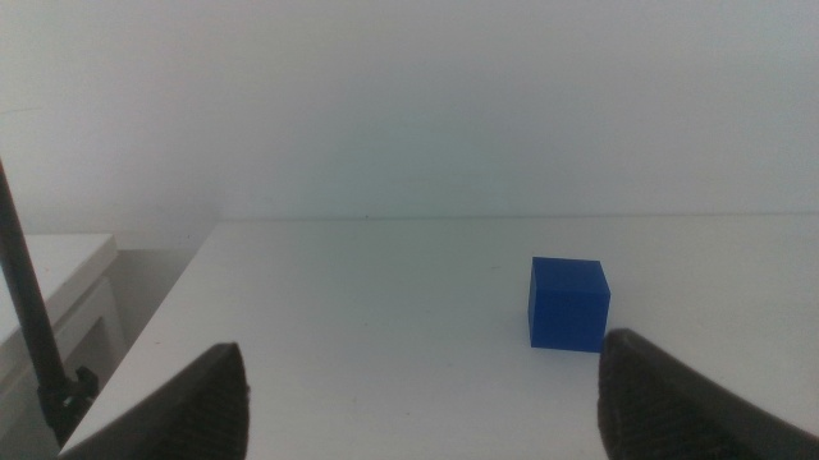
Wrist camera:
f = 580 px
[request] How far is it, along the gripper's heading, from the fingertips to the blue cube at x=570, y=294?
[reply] 26.3 centimeters
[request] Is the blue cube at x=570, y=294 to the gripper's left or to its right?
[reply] Right
